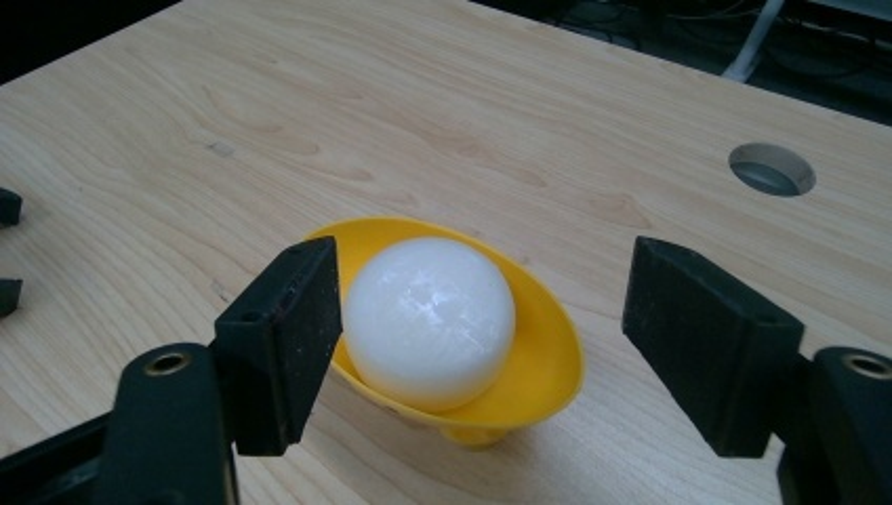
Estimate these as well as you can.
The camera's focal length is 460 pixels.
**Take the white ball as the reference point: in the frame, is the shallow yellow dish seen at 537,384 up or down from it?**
down

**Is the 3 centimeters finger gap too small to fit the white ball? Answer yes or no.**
yes

